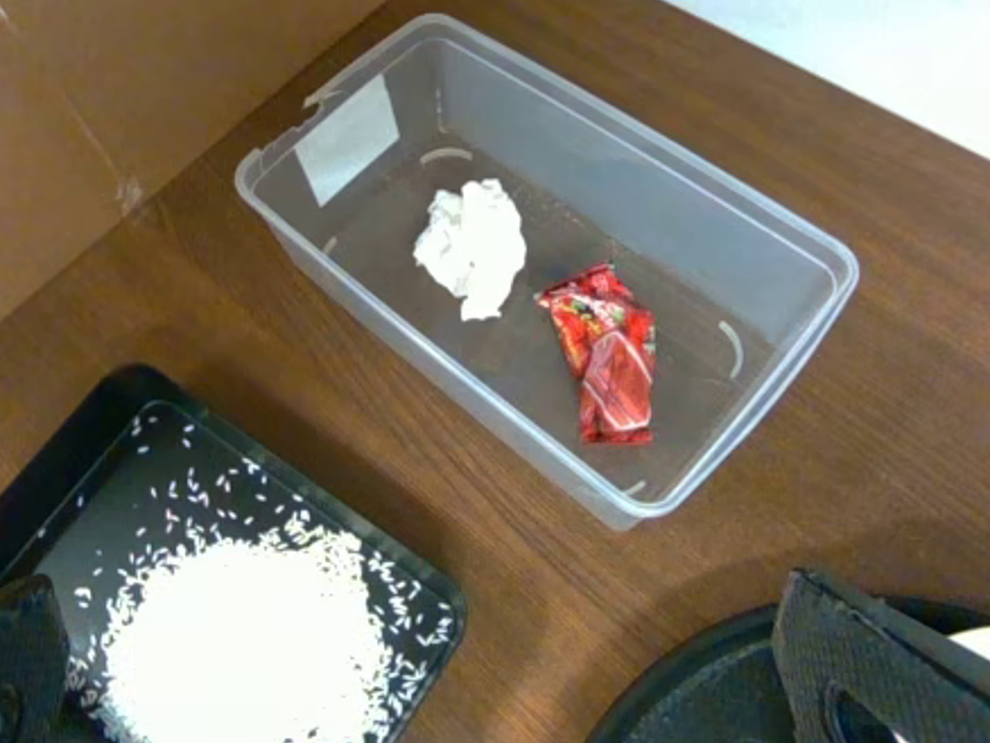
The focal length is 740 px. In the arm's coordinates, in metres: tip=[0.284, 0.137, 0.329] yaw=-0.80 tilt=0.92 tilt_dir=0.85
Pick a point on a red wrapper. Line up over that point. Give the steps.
Red wrapper: at (602, 324)
Spot straight below the gripper: (491, 691)
Offset right in the picture ≈ 0.073 m
Offset up in the picture ≈ 0.200 m
Picture right, in the arm's axes = (cos(yaw), sin(yaw)) = (cos(-0.80), sin(-0.80)) = (0.697, -0.717)
Picture up, in the arm's axes = (-sin(yaw), cos(yaw)) = (0.717, 0.697)
Move = offset right * picture right + offset up * picture up = 0.073 * (0.697, -0.717) + 0.200 * (0.717, 0.697) = (0.194, 0.087) m
Target = tip + move = (0.284, 0.137) + (0.194, 0.087) = (0.478, 0.224) m
Length of the move = sqrt(0.194^2 + 0.087^2) = 0.213 m
Lined up already (within 0.02 m)? 0.213 >= 0.02, so no
